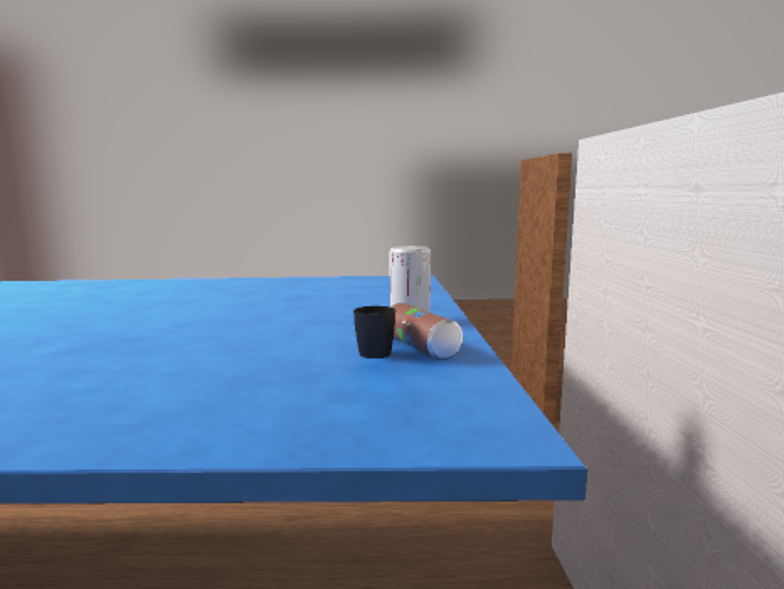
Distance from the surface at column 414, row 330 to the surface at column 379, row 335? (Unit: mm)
49

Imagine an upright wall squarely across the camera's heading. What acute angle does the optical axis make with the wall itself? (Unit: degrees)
80

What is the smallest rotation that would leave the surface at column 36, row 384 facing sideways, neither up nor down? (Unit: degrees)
90

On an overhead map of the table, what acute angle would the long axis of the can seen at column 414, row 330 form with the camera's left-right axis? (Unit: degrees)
63

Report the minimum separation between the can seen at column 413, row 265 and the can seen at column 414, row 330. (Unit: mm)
64

